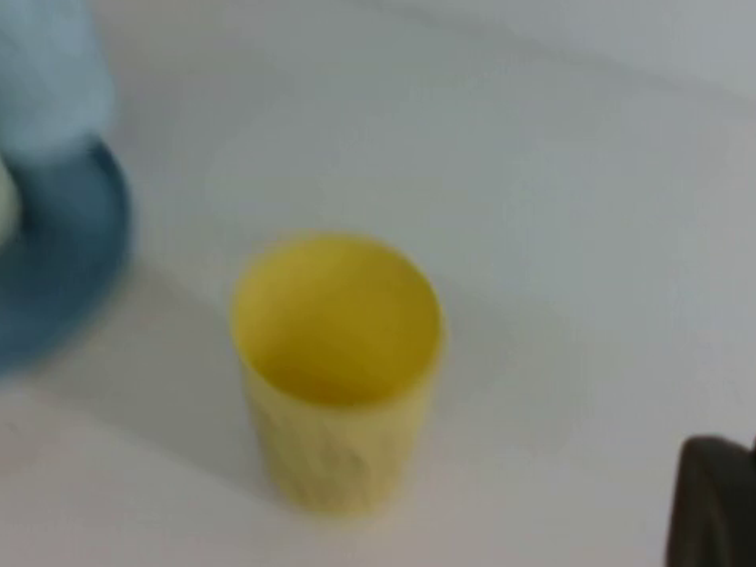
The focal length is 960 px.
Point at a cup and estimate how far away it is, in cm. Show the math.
Position in the image: (336, 316)
Opposite edges: (336, 234), (336, 513)
Span in pixels = 513 - 234 = 279 px
True span ≈ 10.6 cm
Depth = focal length × true span / span in pixels = 960 × 10.6 / 279 = 36.5 cm
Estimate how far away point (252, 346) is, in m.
0.365
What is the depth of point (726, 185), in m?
0.521
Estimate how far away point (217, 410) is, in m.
0.400
